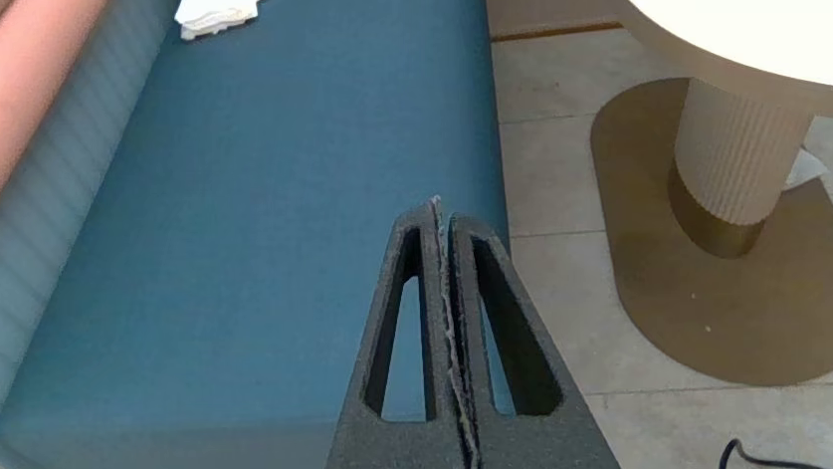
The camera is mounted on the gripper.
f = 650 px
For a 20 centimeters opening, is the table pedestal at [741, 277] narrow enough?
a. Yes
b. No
b.

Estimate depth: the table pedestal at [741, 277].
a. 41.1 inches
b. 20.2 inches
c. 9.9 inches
a.

